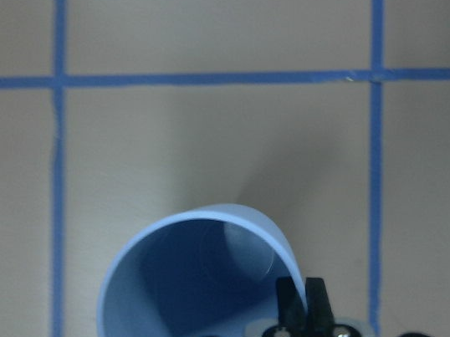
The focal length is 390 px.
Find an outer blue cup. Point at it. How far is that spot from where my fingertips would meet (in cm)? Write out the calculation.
Where the fingertips would meet: pixel (299, 301), depth ≈ 16.0 cm
Outer blue cup: pixel (196, 276), depth ≈ 23.1 cm
Forward = object depth − fingertip depth = 23.1 − 16.0 = 7.1 cm
Right of the fingertips ≈ -5.7 cm
Down from the fingertips ≈ 1.1 cm
Total distance = √(forward² + right² + down²) = √(7.1² + (-5.7)² + 1.1²) = 9.2 cm
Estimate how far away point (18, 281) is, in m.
0.275
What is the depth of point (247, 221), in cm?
14.3
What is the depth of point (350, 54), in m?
0.281
